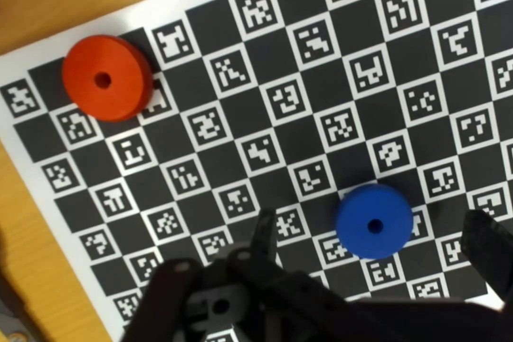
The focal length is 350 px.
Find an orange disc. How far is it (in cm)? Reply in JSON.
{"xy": [108, 95], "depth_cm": 15.4}
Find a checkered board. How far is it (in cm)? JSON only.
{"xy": [204, 156], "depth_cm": 17.1}
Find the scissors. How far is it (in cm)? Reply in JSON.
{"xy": [10, 322], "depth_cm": 21.2}
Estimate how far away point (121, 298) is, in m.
0.195
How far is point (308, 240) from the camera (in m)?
0.182
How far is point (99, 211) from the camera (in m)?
0.181
